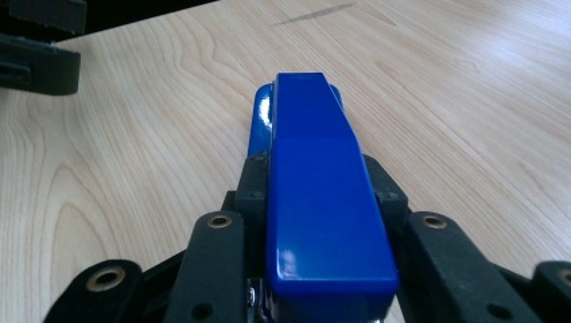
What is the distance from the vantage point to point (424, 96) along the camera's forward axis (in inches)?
7.94

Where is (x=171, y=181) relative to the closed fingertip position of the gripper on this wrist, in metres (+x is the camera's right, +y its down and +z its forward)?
(-0.071, 0.004, 0.047)

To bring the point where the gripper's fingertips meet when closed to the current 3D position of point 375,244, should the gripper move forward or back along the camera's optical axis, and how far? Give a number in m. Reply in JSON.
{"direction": "back", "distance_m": 0.049}

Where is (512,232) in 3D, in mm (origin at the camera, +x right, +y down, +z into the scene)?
(110, 34, 141)

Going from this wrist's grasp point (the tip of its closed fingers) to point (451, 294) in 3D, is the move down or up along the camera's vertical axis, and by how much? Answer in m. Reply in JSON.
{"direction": "down", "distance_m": 0.016}

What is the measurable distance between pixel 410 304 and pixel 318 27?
0.244 m

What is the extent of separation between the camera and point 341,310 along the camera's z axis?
0.199 feet

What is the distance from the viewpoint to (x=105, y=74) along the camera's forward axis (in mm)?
219

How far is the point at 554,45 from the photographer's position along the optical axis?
24.0 cm

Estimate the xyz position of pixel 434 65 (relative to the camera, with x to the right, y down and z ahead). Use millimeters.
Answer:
(115, -74, 224)

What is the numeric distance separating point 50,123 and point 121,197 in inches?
3.38

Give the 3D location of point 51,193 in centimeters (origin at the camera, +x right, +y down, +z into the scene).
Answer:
(-12.5, 1.7, 15.5)

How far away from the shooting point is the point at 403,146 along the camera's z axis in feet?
0.571

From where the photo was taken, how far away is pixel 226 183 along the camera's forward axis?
0.159m

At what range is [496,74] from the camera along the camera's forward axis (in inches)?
8.55

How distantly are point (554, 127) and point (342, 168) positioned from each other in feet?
0.610

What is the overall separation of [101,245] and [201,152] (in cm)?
6.8

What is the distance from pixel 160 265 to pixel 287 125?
5.6cm

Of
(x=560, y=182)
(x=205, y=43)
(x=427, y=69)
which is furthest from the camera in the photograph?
(x=205, y=43)

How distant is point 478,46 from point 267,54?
0.574 feet

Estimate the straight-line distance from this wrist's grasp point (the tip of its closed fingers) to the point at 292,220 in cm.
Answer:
4.5

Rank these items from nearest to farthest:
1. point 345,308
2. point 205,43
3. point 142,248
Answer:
point 345,308 < point 142,248 < point 205,43

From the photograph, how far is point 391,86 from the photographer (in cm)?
20.8

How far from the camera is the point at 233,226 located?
69 millimetres

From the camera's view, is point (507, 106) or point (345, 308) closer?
point (345, 308)

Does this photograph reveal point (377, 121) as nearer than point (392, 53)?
Yes

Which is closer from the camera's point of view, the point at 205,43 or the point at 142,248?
the point at 142,248
